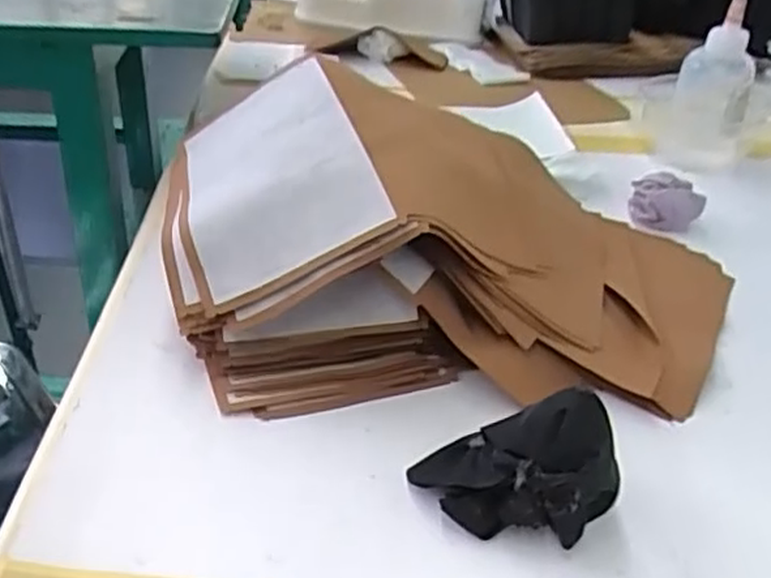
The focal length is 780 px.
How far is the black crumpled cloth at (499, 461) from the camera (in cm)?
36.1
